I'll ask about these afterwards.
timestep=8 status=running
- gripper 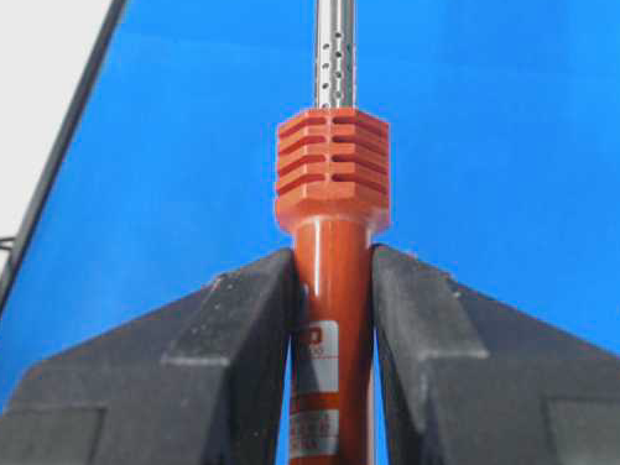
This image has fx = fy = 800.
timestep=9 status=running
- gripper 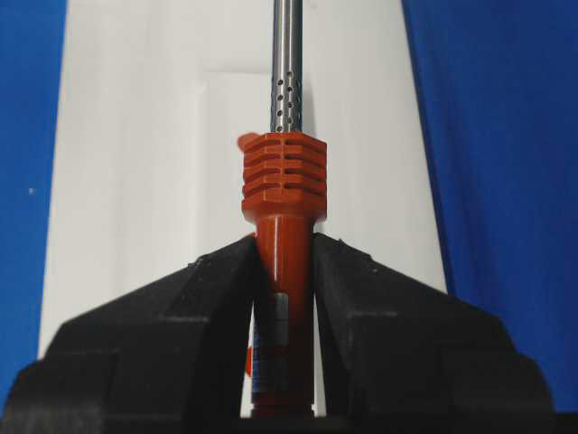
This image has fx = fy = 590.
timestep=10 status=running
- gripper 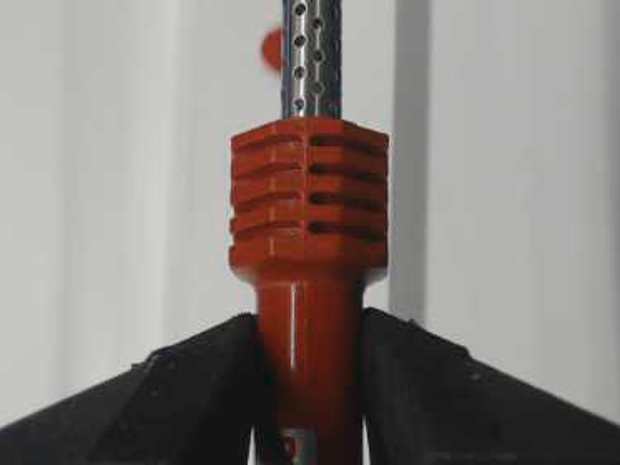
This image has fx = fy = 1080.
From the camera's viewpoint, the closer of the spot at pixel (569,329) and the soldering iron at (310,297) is the soldering iron at (310,297).
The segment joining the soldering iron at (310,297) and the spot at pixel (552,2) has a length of 20cm.
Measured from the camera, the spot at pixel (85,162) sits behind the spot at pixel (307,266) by 15cm.
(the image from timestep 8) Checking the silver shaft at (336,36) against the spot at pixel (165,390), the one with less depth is the spot at pixel (165,390).
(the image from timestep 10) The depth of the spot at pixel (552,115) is 32cm.
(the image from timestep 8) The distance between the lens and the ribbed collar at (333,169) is 15cm.
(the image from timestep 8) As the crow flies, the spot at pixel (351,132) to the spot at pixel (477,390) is 8cm.
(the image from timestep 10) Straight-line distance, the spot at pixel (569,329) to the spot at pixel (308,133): 18cm.
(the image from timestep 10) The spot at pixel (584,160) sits 32cm from the camera.
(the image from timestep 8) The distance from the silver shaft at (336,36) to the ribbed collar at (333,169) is 3cm.
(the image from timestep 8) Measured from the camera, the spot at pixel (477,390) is 8cm away.
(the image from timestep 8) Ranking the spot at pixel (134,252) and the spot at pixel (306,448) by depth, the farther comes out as the spot at pixel (134,252).
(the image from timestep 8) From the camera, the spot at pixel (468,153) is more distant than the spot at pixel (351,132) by 21cm.
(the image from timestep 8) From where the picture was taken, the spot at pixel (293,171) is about 16cm away.
